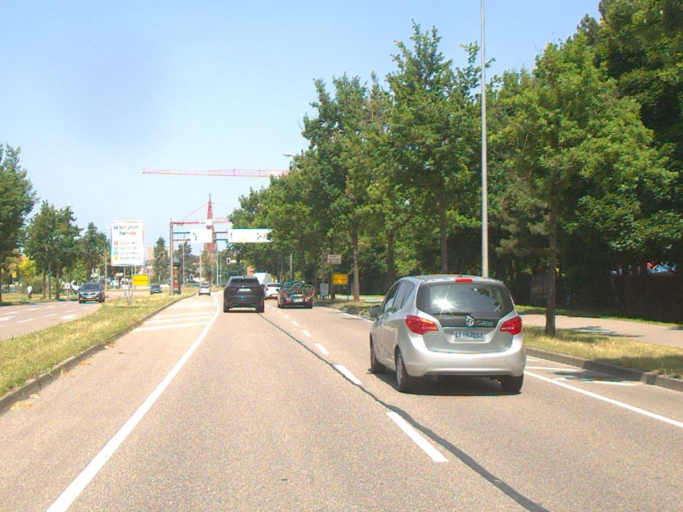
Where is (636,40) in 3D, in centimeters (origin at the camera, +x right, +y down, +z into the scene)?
(416, -290, 1361)

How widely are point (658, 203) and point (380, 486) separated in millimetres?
26540

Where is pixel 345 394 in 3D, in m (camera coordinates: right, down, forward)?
(0.05, 1.75, 12.43)

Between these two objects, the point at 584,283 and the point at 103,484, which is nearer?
the point at 103,484

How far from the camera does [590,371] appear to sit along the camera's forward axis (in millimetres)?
16066

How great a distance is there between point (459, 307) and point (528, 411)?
169cm

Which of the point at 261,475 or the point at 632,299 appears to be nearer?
the point at 261,475

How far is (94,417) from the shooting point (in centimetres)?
1011

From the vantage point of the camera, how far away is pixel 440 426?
32.6 ft

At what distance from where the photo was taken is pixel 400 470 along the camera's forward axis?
300 inches

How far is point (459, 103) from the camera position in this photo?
3170 cm

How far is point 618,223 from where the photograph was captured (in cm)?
3055

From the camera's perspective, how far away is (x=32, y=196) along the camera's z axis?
71.4 m

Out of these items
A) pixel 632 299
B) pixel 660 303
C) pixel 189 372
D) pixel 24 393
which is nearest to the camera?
pixel 24 393

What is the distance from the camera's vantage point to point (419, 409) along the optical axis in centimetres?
1121

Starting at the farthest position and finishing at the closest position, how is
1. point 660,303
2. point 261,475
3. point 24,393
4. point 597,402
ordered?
point 660,303, point 597,402, point 24,393, point 261,475

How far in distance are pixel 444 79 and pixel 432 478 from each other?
26623mm

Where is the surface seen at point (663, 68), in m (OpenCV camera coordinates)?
(4.27, -2.38, 12.84)

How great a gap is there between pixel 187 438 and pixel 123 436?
25.1 inches

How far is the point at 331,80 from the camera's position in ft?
173

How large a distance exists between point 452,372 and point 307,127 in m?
41.1

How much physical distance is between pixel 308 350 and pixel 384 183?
20.0 m

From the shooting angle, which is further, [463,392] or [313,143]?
[313,143]
